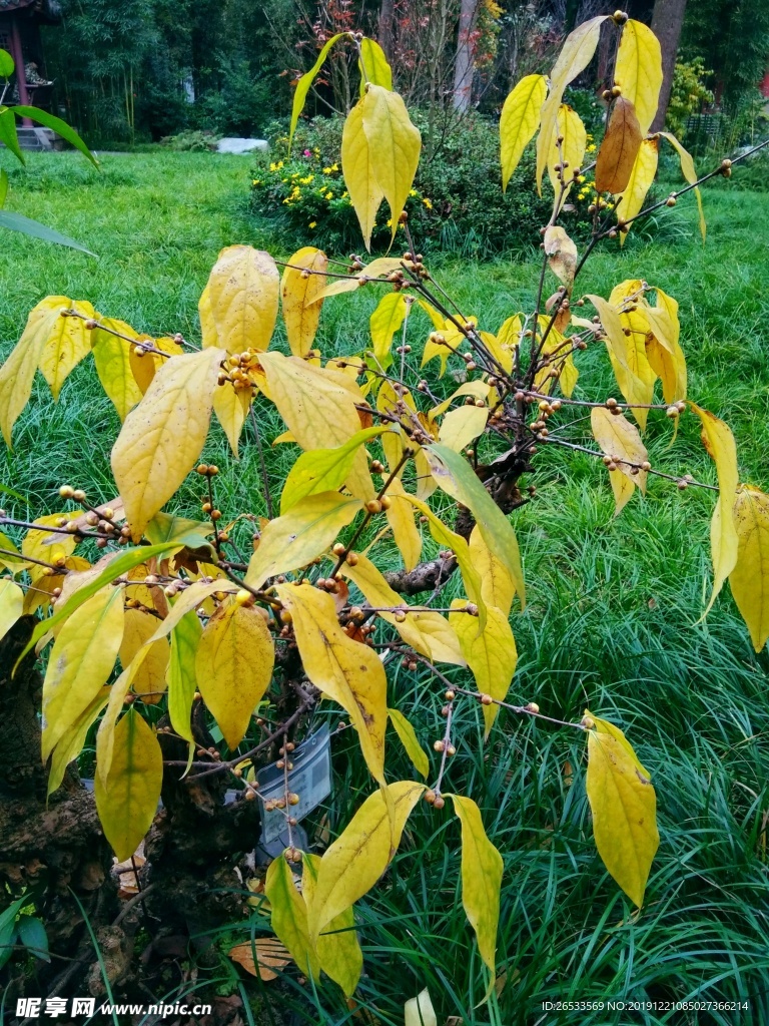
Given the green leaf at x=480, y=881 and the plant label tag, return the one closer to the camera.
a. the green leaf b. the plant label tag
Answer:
a
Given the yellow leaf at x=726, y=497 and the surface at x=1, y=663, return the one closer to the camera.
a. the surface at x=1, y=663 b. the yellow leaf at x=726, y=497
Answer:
b
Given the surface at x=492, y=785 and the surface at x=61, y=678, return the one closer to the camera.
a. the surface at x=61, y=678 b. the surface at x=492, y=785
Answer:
a
